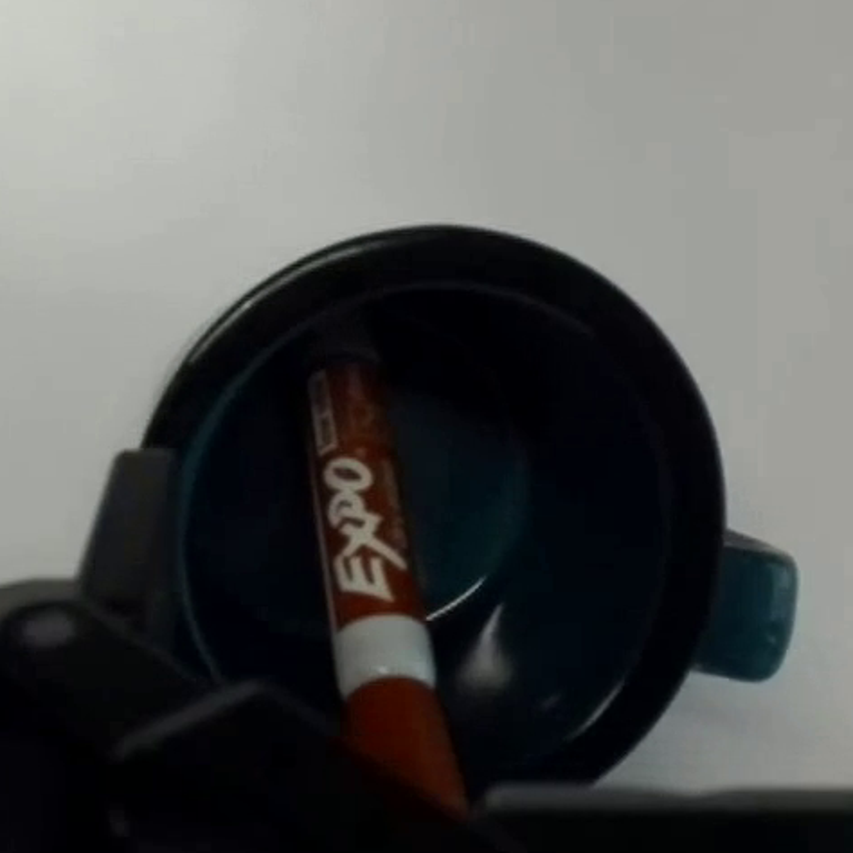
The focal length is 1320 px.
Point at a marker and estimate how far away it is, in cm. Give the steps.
Location: (362, 508)
Edge pixels: (327, 601), (416, 582)
Size in the image = √((416 − 327)² + (601 − 582)²) = 91 px
True size ≈ 1.6 cm
Distance from the camera = focal length × true size / size in the image = 1320 × 1.6 / 91 = 23.2 cm
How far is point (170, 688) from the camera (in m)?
0.107
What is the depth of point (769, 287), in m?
0.319
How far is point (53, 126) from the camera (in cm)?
29.9
